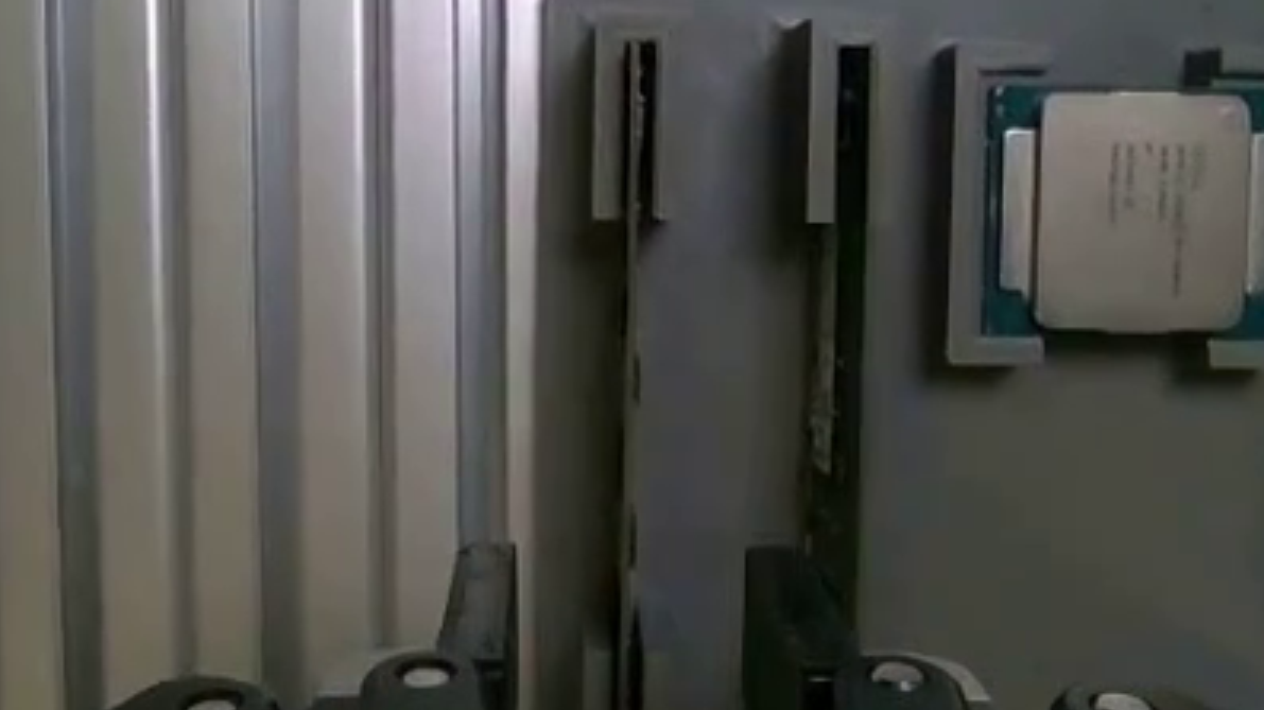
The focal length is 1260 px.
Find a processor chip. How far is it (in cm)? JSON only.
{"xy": [1138, 167], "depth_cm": 22.1}
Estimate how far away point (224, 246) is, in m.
0.25
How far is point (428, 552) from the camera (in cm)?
24.7
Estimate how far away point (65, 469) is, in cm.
24.9
